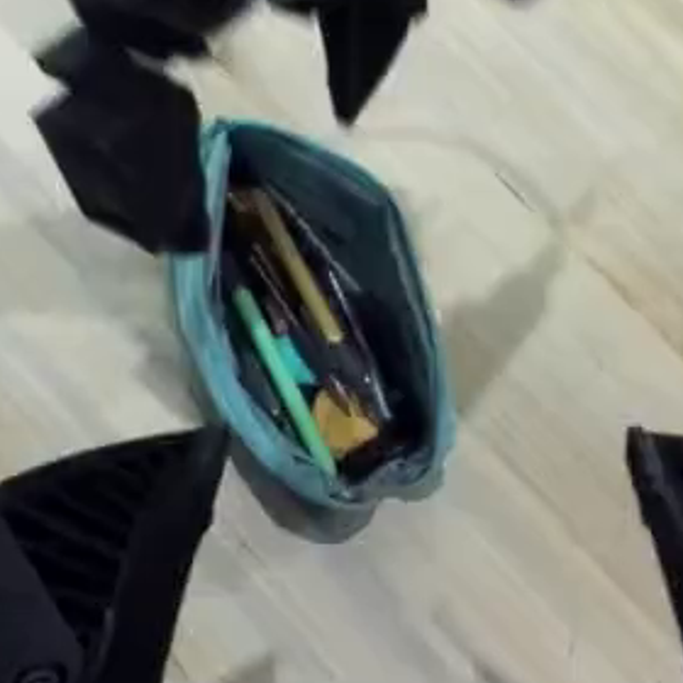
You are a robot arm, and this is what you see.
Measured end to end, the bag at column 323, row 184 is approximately 8.0 inches.
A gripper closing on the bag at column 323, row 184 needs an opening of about 4.6 inches.
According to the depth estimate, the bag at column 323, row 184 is 18.1 inches from the camera.
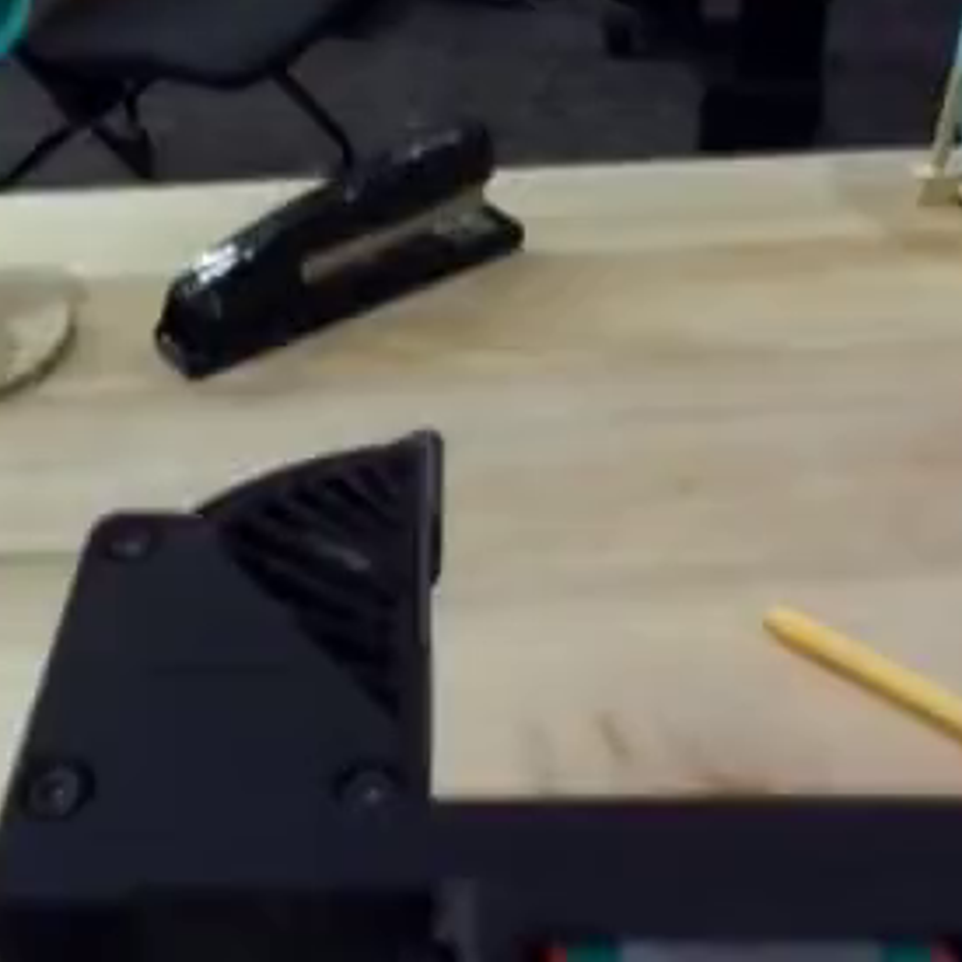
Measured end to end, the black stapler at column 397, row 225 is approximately 6.5 inches.
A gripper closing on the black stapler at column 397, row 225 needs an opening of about 2.3 inches.
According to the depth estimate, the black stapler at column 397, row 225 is 23.3 inches from the camera.
